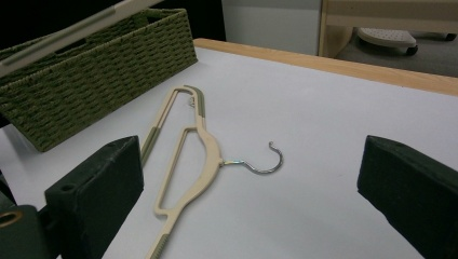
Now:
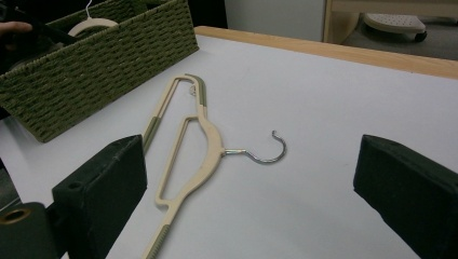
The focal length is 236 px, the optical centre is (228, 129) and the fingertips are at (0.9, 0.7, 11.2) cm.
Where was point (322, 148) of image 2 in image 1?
[318, 159]
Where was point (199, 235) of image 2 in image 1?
[198, 244]
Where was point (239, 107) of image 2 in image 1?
[237, 118]
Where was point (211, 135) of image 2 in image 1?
[209, 145]
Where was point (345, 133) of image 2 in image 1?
[340, 144]
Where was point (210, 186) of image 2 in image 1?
[208, 195]
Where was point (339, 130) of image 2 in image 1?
[334, 141]
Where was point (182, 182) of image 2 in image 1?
[181, 192]
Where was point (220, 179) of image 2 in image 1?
[219, 189]
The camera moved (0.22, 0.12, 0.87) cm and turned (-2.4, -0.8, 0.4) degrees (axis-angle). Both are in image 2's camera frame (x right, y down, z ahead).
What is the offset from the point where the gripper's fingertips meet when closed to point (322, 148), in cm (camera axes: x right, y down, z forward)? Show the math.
Same point in image 1: (318, 159)
Lens distortion: small
Corrected for the turn = (318, 159) rotated by (2.4, 0.8, -0.4) degrees = (322, 148)
Disparity in x = 322 − 322 = 0 px, too small to triangulate
Depth ≈ 28.6 cm
Right of the camera = (x − centre x) × depth / focal length = (322 − 228) × 28.6 / 236 = 11.4 cm
Down from the camera = (y − centre y) × depth / focal length = (148 − 129) × 28.6 / 236 = 2.3 cm
From the fingertips = (right, down, depth) − fingertips = (11.4, 2.3, 28.6) − (0.9, 0.7, 11.2) = (10.5, 1.6, 17.4) cm
Would the fingertips close on that exact spot? no
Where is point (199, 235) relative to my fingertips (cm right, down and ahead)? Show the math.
Same point in image 1: (198, 244)
Lens distortion: small
Corrected for the turn = (198, 244) rotated by (2.4, 0.8, -0.4) degrees = (203, 232)
Disparity in x = 203 − 199 = 4 px, too small to triangulate
Depth ≈ 23.4 cm
Right of the camera = (x − centre x) × depth / focal length = (199 − 228) × 23.4 / 236 = -2.9 cm
Down from the camera = (y − centre y) × depth / focal length = (235 − 129) × 23.4 / 236 = 10.5 cm
From the fingertips = (right, down, depth) − fingertips = (-2.9, 10.5, 23.4) − (0.9, 0.7, 11.2) = (-3.8, 9.8, 12.2) cm
Would the fingertips close on that exact spot? no
